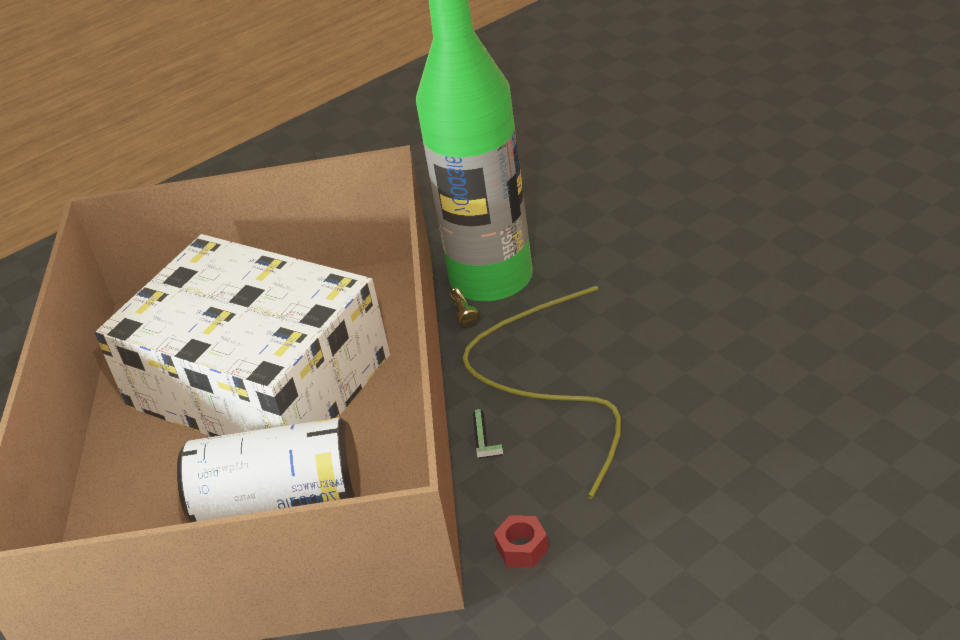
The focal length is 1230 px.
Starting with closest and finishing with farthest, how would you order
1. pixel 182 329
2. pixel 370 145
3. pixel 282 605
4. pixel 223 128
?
pixel 282 605
pixel 182 329
pixel 370 145
pixel 223 128

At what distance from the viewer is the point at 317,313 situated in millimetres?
957

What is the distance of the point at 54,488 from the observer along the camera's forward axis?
924 millimetres

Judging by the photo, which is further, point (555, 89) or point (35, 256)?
point (555, 89)

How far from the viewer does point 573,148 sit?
124.6cm

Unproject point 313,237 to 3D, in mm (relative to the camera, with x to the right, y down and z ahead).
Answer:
(-150, -74, 1111)

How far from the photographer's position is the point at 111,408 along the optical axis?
1031 mm

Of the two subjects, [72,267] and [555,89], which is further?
[555,89]

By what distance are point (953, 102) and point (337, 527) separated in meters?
0.796

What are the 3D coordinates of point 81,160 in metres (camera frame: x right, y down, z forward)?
(-0.926, -0.370, 2.867)

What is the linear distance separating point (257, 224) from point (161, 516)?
289 mm

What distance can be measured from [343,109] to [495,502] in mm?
610

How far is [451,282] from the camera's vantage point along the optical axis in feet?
3.586

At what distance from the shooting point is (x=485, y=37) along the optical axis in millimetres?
1449

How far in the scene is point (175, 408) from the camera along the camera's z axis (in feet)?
3.243

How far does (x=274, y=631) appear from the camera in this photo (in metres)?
0.833

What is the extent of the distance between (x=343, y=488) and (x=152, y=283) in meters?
0.268
